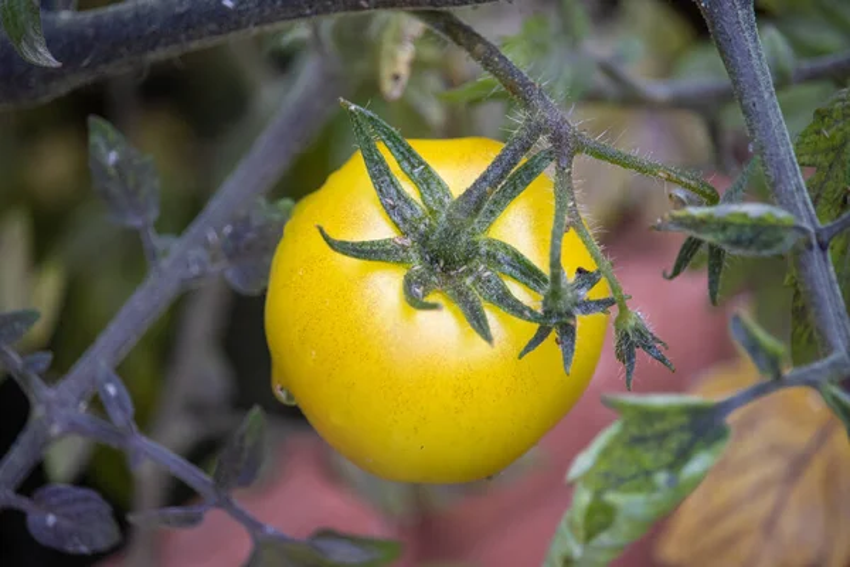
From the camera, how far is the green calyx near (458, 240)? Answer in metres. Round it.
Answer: I'd say 0.25 metres.
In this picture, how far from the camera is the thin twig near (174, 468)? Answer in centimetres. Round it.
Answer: Depth: 30 centimetres.
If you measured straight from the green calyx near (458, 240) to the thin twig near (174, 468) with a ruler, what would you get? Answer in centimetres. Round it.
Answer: My estimate is 8 centimetres.
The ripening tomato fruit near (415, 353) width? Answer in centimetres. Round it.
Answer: Around 6 centimetres across.
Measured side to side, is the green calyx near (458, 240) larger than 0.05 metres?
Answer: no
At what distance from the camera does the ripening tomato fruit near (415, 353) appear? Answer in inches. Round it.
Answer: Close to 10 inches.
